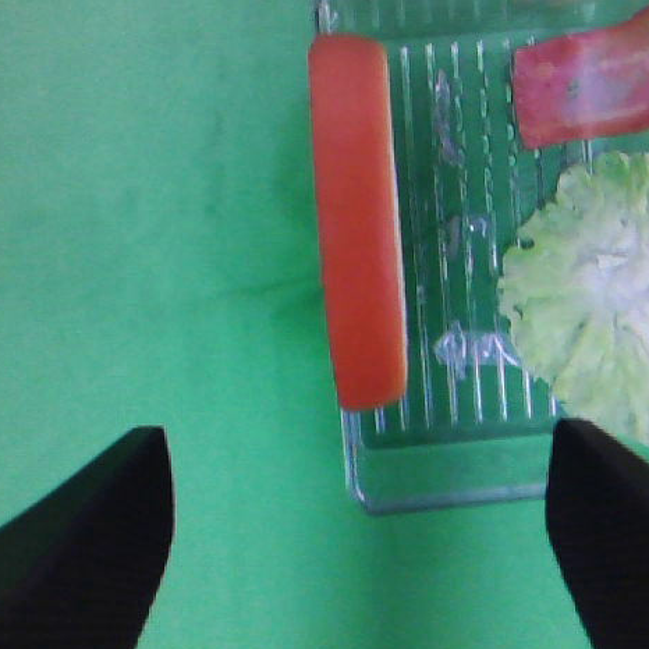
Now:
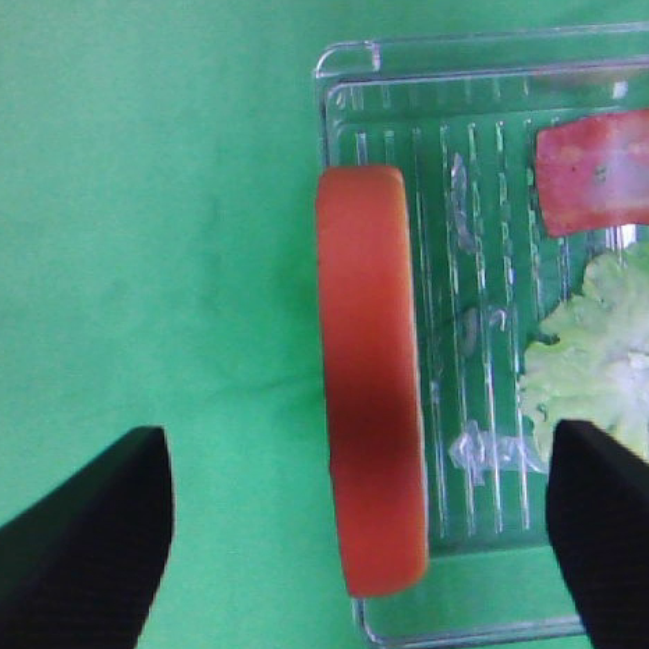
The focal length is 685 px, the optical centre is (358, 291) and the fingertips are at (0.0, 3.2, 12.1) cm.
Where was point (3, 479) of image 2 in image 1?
[28, 374]
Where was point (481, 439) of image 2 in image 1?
[463, 337]
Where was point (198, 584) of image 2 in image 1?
[206, 470]
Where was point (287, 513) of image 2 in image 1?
[286, 404]
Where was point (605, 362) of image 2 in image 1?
[576, 264]
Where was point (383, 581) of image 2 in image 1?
[372, 393]
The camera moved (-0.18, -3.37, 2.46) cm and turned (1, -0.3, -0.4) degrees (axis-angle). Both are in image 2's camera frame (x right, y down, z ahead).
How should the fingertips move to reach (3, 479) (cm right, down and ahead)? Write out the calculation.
Match in image 1: (28, 374)
Lens distortion: small
Corrected for the turn = (28, 374) rotated by (-1, 0.3, 0.4) degrees = (31, 384)
Parallax in y = 384 - 479 = -95 px
Pixels from centre = 384 - 291 = 93 px
Depth = (focal length * move down - pixels from centre * move ahead) / parallax = (685 * (-3.37) - 93 * 2.46) / (-95) = (-2308.45 - 228.78) / (-95) = -2537.23 / (-95) = 26.7 cm
Right of the camera ~ -13.6 cm
Down from the camera ~ 7.3 cm
From the fingertips = (right, down, depth) - fingertips = (-13.6, 7.3, 26.7) - (0.0, 3.2, 12.1) = (-13.6, 4.1, 14.6) cm
Between the fingers? no
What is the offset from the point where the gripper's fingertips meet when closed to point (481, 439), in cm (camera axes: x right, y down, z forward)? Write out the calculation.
Match in image 1: (463, 337)
Lens distortion: small
Corrected for the turn = (463, 337) rotated by (-1, 0.3, 0.4) degrees = (466, 350)
Parallax in y = 350 - 439 = -89 px
Pixels from centre = 350 - 291 = 59 px
Depth = (focal length * move down - pixels from centre * move ahead) / parallax = (685 * (-3.37) - 59 * 2.46) / (-89) = (-2308.45 - 145.14) / (-89) = -2453.59 / (-89) = 27.6 cm
Right of the camera = (x - centre x) * depth / focal length = (481 - 358) * 27.6 / 685 = 5.0 cm
Down from the camera = (y - centre y) * depth / focal length = (439 - 291) * 27.6 / 685 = 6.0 cm
From the fingertips = (right, down, depth) - fingertips = (5.0, 6.0, 27.6) - (0.0, 3.2, 12.1) = (5.0, 2.8, 15.5) cm
Between the fingers? no
